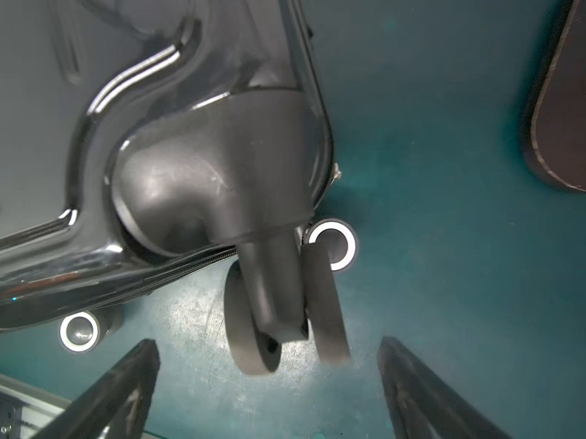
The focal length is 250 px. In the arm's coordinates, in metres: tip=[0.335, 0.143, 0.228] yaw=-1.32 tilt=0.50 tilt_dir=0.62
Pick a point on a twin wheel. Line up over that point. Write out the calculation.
Twin wheel: pixel (286, 316)
Going straight down, the gripper lands at: (263, 342)
Gap right in the image ≈ 0.011 m
Gap up in the image ≈ 0.015 m
Image right, in the arm's axes = (cos(yaw), sin(yaw)) = (cos(-1.32), sin(-1.32)) = (0.248, -0.969)
Image up, in the arm's axes = (-sin(yaw), cos(yaw)) = (0.969, 0.248)
Move = gap right × image right + gap up × image up = 0.011 × (0.248, -0.969) + 0.015 × (0.969, 0.248) = (0.017, -0.007) m
Target = tip + move = (0.335, 0.143) + (0.017, -0.007) = (0.352, 0.136) m
Distance to move = √(0.017² + (-0.007)²) = 0.018 m
Lined up already (within 0.02 m)? 0.018 < 0.02, so yes
